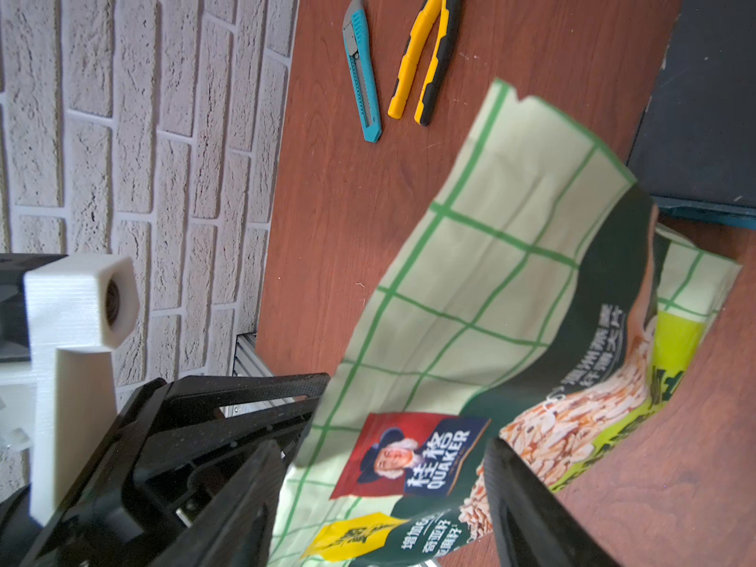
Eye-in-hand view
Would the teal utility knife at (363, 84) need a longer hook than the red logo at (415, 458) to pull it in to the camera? Yes.
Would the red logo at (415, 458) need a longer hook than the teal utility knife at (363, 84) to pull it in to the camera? No.
